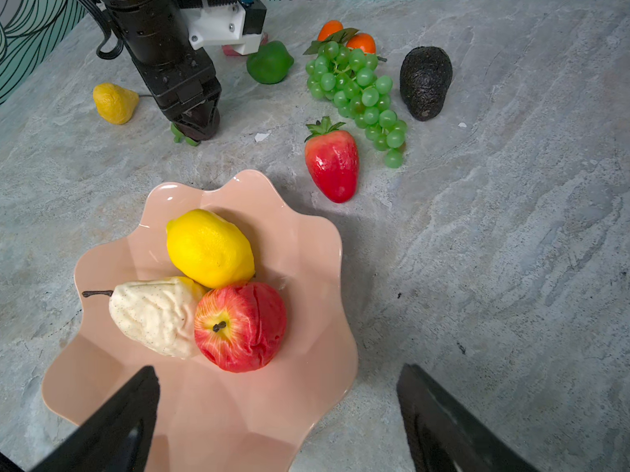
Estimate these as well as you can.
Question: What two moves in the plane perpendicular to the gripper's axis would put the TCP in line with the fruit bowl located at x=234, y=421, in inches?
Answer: To center the fruit bowl located at x=234, y=421 on the tool axis, the gripper moves 1.3 inches left and 5.6 inches down.

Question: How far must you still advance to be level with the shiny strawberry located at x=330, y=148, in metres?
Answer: Something like 0.227 metres.

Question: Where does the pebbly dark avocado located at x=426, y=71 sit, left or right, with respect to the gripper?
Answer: I'm going with right.

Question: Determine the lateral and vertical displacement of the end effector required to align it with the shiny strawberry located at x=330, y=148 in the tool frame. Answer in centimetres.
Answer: In the gripper frame, pointing the fingers straight at the shiny strawberry located at x=330, y=148 calls for a shift of 5.8 centimetres right and 2.2 centimetres up.

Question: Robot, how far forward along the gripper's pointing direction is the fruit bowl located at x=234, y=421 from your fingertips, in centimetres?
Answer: 6.7 centimetres along the approach axis.

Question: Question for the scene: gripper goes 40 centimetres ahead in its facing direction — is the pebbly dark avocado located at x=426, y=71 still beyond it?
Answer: No.

